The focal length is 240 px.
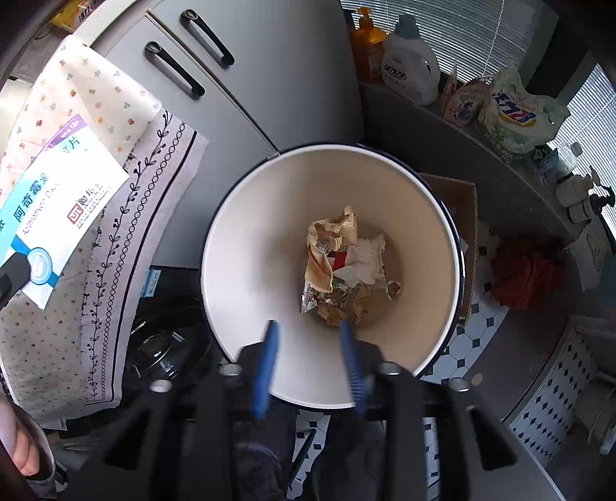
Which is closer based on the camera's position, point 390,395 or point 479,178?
point 390,395

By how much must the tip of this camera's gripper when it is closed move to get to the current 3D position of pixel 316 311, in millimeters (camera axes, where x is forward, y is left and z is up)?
(275, -13, -45)

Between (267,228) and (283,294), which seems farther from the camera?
(283,294)

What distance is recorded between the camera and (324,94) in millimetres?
454

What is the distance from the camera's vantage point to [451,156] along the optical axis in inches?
22.30

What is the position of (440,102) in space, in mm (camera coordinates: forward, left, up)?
(432, -343, 417)

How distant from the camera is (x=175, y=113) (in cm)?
23.8

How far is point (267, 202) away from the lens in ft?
0.831

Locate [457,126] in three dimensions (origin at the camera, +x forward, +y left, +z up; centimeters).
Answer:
(44.3, -38.6, 35.7)

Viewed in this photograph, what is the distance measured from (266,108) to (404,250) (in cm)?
34.7

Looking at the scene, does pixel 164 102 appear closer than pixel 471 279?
Yes

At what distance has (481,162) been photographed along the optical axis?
1.588 feet

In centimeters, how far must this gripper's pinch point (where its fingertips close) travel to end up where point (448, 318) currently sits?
11.3

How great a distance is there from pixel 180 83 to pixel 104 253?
25.8 cm

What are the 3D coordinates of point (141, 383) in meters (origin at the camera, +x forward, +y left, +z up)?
(0.546, 0.531, -0.381)

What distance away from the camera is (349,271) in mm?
379

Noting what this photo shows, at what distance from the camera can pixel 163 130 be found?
0.228 meters

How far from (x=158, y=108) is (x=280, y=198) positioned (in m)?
0.181

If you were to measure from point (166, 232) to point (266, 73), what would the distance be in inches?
13.03

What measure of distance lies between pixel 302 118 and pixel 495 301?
3.026ft

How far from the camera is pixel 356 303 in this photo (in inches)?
14.85

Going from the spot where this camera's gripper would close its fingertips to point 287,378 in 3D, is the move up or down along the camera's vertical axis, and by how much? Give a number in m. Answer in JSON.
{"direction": "down", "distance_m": 0.080}

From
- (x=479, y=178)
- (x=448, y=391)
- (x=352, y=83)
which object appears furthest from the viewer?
(x=479, y=178)

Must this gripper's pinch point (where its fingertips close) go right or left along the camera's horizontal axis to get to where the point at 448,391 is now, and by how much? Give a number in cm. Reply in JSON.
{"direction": "right", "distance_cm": 4.8}

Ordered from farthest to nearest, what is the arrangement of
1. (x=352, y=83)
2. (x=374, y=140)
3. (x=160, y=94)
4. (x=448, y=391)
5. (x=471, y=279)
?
1. (x=374, y=140)
2. (x=352, y=83)
3. (x=471, y=279)
4. (x=160, y=94)
5. (x=448, y=391)

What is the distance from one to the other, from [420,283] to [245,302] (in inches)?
8.17

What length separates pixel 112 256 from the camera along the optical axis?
0.261 metres
